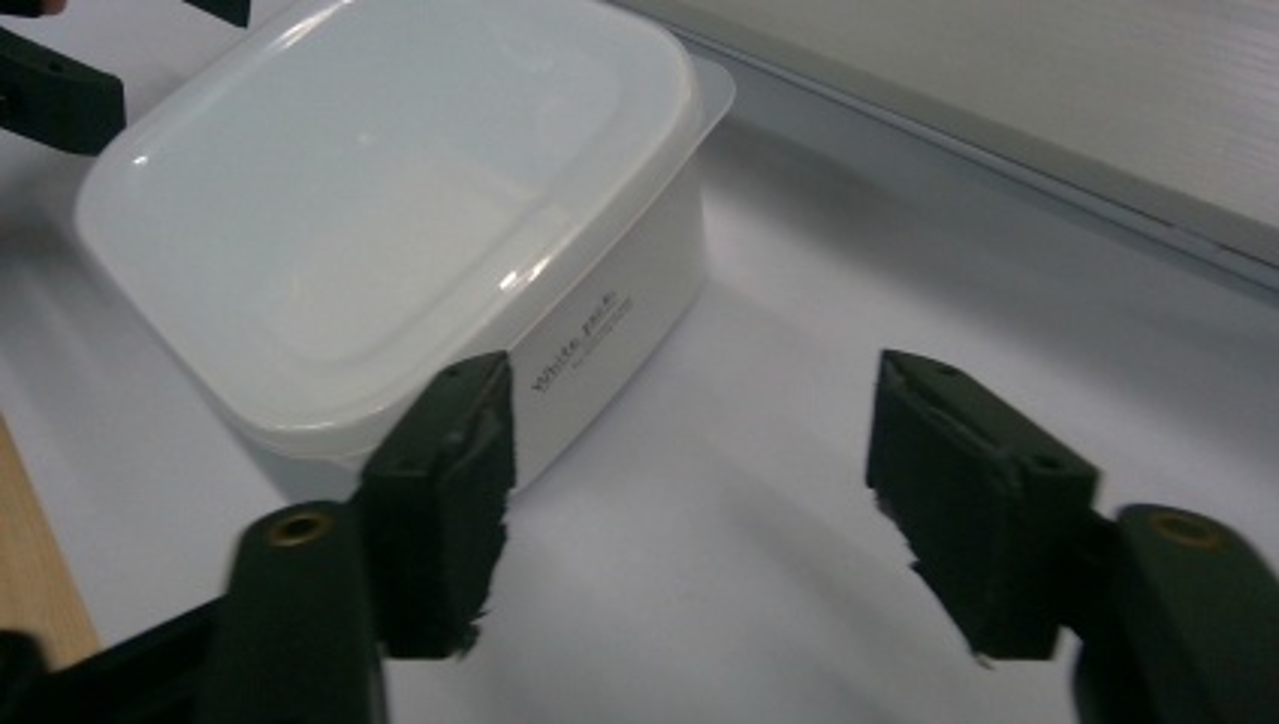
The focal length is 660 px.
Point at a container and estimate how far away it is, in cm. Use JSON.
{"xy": [396, 203], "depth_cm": 13.3}
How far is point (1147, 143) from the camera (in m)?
0.156
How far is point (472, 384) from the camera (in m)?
0.088
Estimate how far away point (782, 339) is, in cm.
16.8
